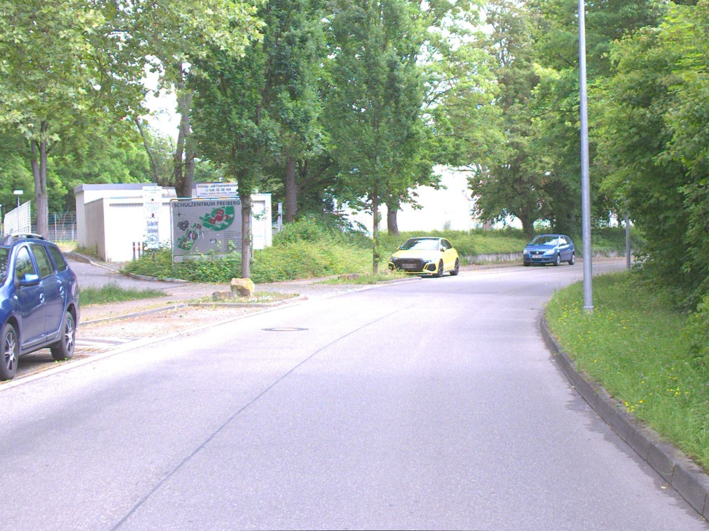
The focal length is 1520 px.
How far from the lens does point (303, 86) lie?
111ft

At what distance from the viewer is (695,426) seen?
995cm

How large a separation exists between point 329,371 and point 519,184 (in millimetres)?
61675

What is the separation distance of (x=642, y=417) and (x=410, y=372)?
611 cm

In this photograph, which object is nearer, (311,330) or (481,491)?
(481,491)

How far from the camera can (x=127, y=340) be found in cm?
2184

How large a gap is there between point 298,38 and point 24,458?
23807mm

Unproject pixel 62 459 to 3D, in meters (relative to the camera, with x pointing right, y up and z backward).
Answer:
(-2.06, -1.36, -10.72)

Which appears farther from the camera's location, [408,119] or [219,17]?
[408,119]

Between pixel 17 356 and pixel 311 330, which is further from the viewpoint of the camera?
pixel 311 330

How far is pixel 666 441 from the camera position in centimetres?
1053

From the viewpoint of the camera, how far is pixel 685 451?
991 centimetres

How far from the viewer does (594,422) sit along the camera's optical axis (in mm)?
12988

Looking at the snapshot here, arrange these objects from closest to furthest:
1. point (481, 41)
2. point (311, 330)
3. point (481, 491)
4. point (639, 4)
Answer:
point (481, 491) < point (311, 330) < point (639, 4) < point (481, 41)

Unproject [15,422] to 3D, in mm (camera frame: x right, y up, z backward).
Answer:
(-2824, -1304, -12668)

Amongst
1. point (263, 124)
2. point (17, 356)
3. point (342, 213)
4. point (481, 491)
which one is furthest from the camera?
point (342, 213)

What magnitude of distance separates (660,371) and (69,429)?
16.6 feet

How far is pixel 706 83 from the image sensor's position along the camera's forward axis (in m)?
22.0

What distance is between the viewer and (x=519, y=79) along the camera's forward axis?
79385mm

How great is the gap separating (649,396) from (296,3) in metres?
23.1

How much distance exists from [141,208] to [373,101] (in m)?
14.5

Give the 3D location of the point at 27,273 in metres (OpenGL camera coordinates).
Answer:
(-3.55, -0.09, -16.50)

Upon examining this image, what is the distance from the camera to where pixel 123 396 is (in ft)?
48.3
